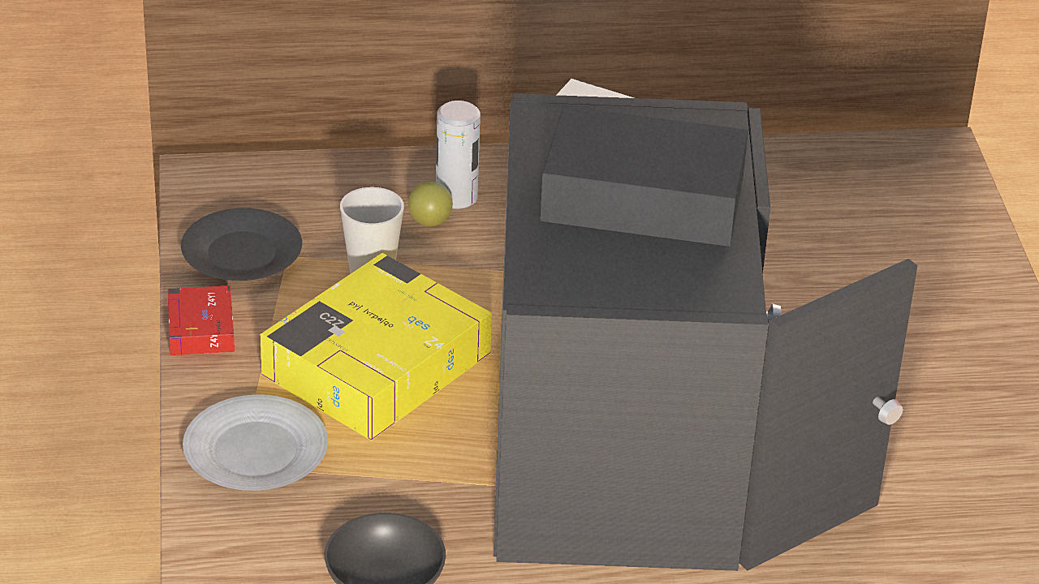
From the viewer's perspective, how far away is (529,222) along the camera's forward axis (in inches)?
103.49

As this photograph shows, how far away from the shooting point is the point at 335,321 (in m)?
2.925

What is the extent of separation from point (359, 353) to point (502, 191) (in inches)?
17.37

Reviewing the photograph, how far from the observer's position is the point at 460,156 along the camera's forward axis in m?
3.155

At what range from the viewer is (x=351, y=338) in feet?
9.520

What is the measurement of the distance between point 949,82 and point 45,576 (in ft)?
4.910

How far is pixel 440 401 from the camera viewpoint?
2917 millimetres

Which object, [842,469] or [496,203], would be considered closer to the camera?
[842,469]

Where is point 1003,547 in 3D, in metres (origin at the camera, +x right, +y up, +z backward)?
(0.522, -0.275, -2.761)

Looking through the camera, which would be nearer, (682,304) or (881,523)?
(682,304)

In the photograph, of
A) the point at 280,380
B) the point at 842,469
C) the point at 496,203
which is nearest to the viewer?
the point at 842,469

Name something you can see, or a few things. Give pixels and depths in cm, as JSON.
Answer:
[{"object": "box", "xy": [644, 175], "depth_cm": 259.7}]

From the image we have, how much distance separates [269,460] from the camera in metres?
2.822

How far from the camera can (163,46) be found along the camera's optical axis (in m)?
3.229

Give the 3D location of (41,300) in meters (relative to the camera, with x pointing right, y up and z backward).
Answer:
(-0.800, -0.014, -4.286)

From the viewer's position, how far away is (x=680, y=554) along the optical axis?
2.704 meters

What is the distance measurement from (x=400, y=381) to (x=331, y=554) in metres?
0.256

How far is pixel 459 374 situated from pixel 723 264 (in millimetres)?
473
